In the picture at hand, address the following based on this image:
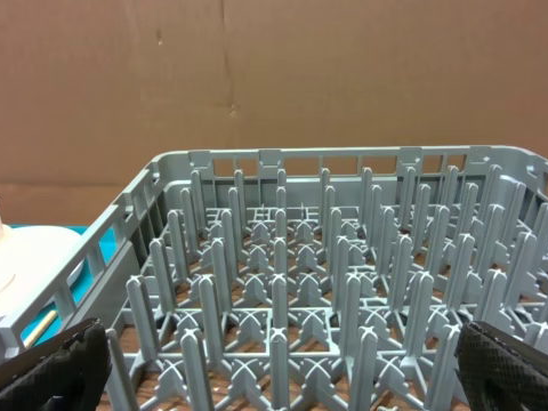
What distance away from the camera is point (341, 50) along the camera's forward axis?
0.529 metres

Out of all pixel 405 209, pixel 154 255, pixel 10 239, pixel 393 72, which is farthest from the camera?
pixel 393 72

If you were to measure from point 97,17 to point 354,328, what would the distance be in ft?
1.822

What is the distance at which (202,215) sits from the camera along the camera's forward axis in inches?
19.29

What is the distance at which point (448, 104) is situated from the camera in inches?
21.47

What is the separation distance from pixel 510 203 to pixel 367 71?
0.876ft

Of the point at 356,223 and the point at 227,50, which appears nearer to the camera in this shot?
the point at 356,223

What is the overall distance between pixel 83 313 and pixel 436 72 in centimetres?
52.9

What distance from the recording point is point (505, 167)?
485 mm

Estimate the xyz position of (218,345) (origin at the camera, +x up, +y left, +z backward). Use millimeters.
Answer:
(-108, 43, -287)

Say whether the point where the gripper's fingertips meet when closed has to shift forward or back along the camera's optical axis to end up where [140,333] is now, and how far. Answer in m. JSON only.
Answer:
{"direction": "forward", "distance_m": 0.189}

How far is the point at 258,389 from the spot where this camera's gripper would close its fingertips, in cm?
19.1

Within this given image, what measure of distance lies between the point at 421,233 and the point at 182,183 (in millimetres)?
316

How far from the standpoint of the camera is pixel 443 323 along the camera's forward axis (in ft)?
1.004

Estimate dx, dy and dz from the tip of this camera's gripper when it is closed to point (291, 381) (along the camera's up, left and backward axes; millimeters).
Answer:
(-99, -11, -185)

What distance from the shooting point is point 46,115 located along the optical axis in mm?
622

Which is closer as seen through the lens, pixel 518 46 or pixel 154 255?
pixel 154 255

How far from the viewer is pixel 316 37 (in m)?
0.524

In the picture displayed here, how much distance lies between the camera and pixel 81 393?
0.278 ft

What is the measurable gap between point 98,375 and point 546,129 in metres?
0.663

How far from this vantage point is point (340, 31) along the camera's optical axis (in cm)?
51.8

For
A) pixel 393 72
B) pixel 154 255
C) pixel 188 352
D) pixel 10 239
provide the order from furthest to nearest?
pixel 393 72 > pixel 10 239 > pixel 154 255 > pixel 188 352

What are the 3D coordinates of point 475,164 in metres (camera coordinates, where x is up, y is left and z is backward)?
(0.054, -0.270, -0.487)

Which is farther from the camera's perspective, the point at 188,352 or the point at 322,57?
the point at 322,57

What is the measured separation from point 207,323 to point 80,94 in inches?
19.40

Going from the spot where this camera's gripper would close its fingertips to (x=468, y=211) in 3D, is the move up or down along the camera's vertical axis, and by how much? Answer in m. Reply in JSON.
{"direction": "up", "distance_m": 0.027}

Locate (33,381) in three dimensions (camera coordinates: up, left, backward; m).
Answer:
(-0.032, 0.044, -0.069)
